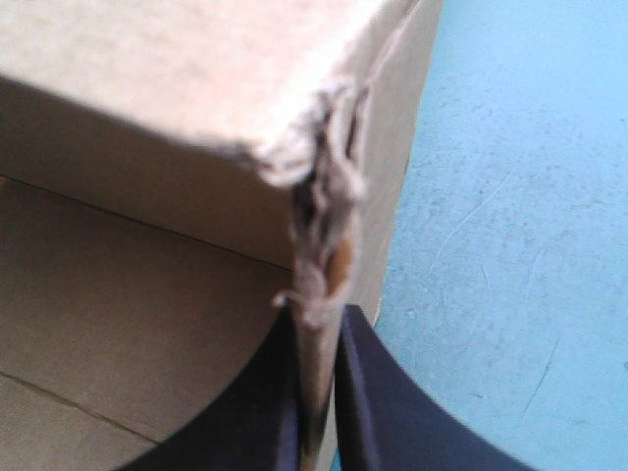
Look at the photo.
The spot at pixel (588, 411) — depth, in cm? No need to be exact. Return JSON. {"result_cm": 22}
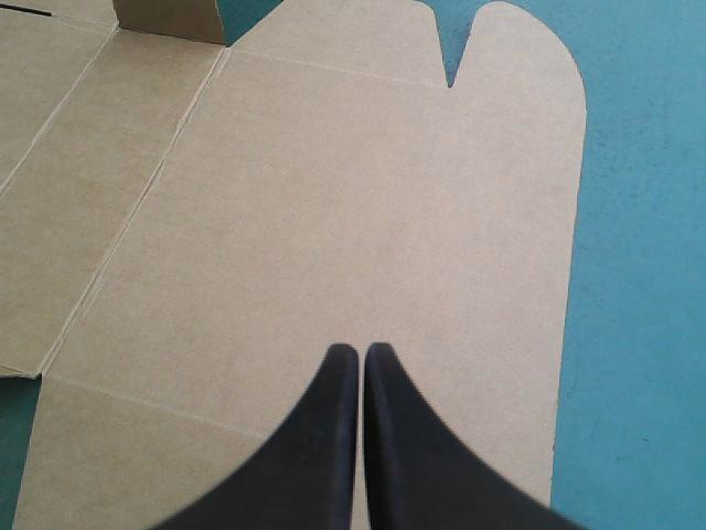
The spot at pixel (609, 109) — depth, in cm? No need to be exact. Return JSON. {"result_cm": 41}
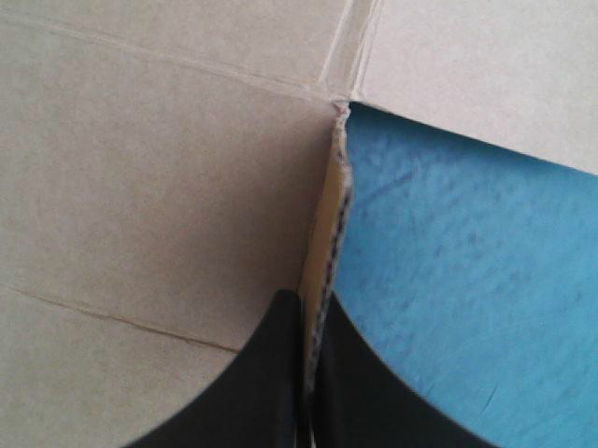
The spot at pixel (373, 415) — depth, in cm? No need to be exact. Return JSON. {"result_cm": 7}
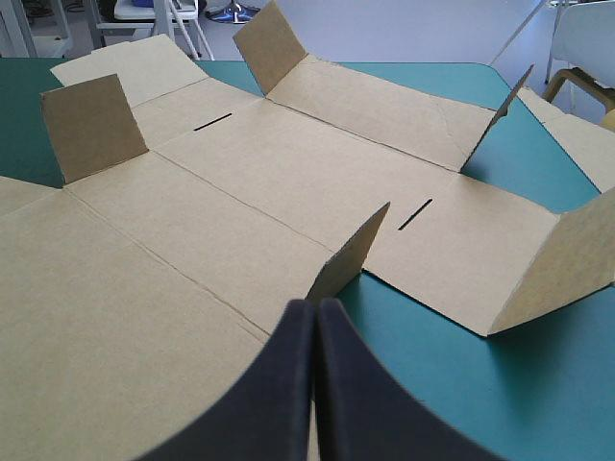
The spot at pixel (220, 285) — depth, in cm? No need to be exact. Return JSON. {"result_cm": 36}
